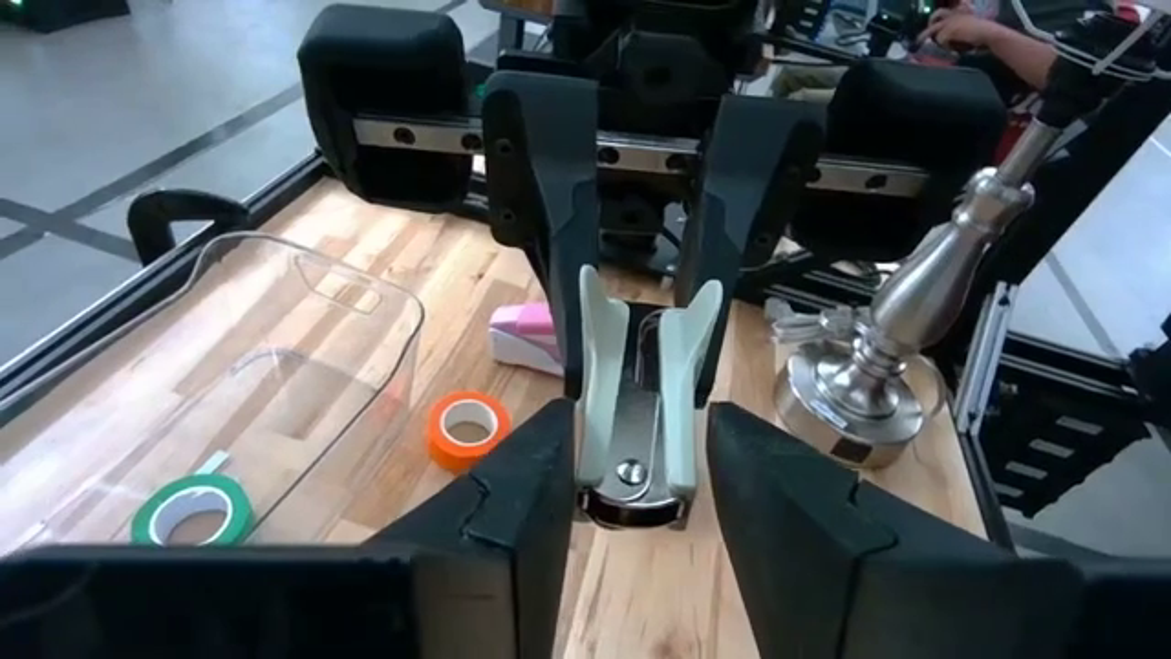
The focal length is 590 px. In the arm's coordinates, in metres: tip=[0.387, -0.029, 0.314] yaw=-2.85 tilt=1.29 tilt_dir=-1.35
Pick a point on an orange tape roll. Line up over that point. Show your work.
Orange tape roll: pixel (469, 423)
Going straight down, the gripper lands at: (644, 437)
Gap right in the image: about -0.045 m
Gap up in the image: about 0.247 m
Image right, in the arm's axes = (cos(yaw), sin(yaw)) = (cos(-2.85), sin(-2.85)) = (-0.958, -0.287)
Image up, in the arm's axes = (-sin(yaw), cos(yaw)) = (0.287, -0.958)
Move = gap right * image right + gap up * image up = -0.045 * (-0.958, -0.287) + 0.247 * (0.287, -0.958) = (0.114, -0.224) m
New position = tip + move = (0.387, -0.029) + (0.114, -0.224) = (0.501, -0.253) m
Distance to move = sqrt(0.114^2 + (-0.224)^2) = 0.251 m
Already lined up (within 0.02 m)? 0.251 >= 0.02, so no
